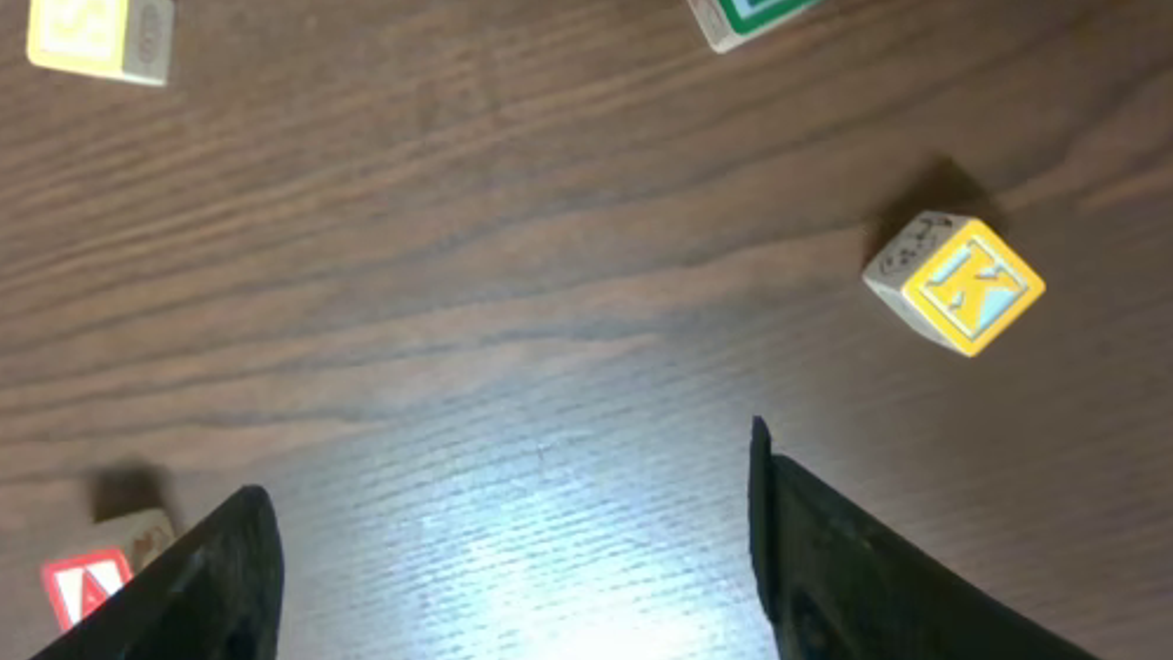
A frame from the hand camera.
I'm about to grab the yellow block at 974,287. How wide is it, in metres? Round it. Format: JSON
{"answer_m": 0.03}
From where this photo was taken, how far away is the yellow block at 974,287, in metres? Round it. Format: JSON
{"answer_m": 0.22}
